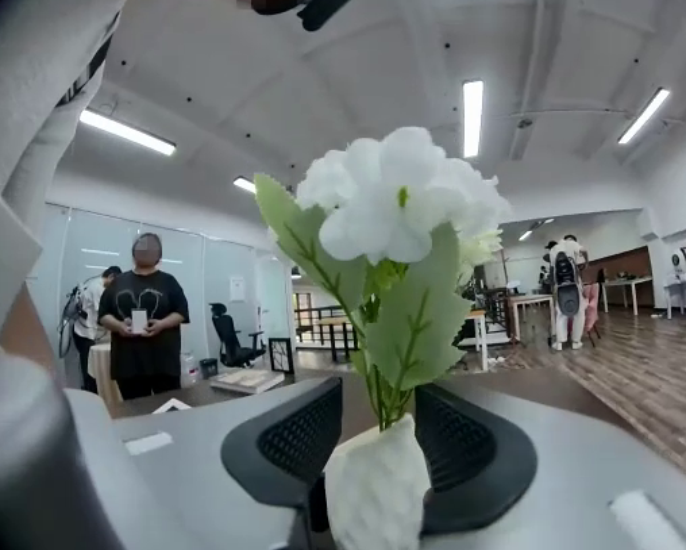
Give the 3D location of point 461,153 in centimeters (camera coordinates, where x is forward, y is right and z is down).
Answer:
(298.0, 206.3, -223.8)

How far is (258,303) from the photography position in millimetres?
4233

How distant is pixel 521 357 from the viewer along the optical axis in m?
1.99

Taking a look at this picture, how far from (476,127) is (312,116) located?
2236 mm

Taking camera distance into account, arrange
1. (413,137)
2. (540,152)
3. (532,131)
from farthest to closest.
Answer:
(540,152)
(532,131)
(413,137)

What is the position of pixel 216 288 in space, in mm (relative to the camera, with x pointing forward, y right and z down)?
(3527, -2306, 239)

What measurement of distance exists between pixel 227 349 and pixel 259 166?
318.0 centimetres

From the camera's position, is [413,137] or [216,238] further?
[216,238]

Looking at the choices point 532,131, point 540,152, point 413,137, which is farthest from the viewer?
point 540,152

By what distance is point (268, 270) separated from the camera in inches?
179.48

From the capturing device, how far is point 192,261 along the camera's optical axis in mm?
3215

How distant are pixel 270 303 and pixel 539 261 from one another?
24.972 feet

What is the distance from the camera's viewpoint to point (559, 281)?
174.8cm

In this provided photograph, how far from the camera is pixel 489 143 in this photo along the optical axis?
262.1cm

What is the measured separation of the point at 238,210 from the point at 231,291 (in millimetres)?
1668

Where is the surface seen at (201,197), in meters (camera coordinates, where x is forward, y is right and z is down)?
(3.428, -2.678, -1.413)

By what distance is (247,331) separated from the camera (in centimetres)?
391.8

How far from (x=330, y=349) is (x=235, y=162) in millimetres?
4161

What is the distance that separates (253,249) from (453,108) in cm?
441.7

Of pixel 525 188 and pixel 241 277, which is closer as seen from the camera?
pixel 525 188

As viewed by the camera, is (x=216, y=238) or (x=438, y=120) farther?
(x=216, y=238)

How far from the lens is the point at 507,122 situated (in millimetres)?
2074

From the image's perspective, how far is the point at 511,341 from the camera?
266.5cm
